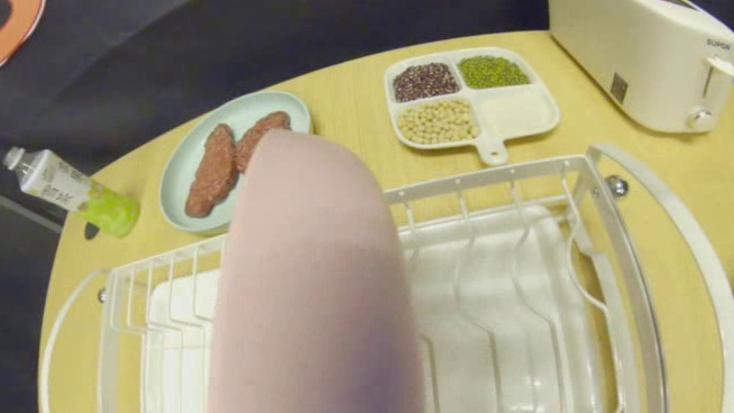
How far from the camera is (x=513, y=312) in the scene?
22.1 cm

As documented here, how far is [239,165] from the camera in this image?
37.0 cm

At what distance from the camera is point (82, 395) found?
0.299m

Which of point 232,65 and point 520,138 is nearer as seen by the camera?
point 520,138

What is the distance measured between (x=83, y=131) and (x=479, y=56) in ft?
2.002

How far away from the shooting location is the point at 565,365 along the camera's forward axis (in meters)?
0.191

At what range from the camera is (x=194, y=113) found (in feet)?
1.696

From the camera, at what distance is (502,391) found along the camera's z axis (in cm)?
19.3

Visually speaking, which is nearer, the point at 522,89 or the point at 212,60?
the point at 522,89

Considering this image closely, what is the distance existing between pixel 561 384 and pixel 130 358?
0.418 m

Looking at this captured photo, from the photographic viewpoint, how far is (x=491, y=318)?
0.733 ft

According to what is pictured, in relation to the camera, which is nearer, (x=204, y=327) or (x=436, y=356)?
(x=436, y=356)

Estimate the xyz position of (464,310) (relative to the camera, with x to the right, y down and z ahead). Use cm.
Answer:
(6.7, 7.8, 22.9)

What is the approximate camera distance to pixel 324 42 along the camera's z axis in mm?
444

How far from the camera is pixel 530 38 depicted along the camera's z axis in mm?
383

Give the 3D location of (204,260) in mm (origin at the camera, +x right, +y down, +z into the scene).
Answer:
(-158, 56, 325)

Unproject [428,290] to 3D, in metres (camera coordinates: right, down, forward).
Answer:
(0.043, 0.066, 0.245)

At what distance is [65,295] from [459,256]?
573mm

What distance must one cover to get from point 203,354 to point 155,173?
0.321 meters

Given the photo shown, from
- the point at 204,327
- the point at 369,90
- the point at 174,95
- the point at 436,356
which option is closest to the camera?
the point at 436,356

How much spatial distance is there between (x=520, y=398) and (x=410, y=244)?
150 mm

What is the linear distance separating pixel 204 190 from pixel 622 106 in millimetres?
438

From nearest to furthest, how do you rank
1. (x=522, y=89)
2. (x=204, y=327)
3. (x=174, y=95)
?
1. (x=204, y=327)
2. (x=522, y=89)
3. (x=174, y=95)
